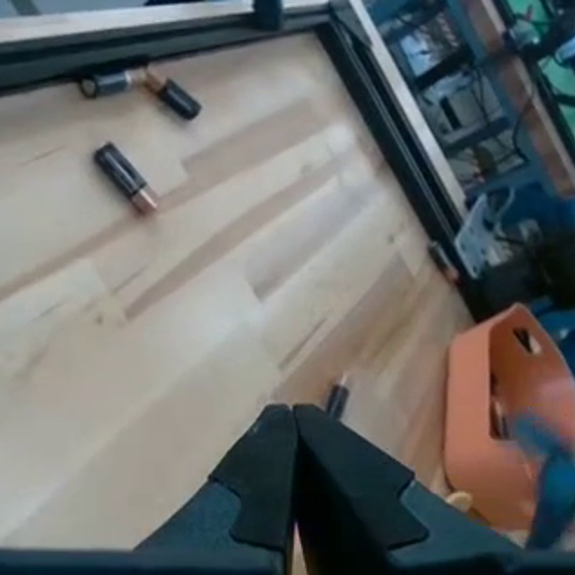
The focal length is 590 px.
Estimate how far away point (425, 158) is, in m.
0.70
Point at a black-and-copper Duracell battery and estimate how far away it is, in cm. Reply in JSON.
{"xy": [109, 160], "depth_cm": 35.2}
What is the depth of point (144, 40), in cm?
40.4
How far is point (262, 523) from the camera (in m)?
0.06
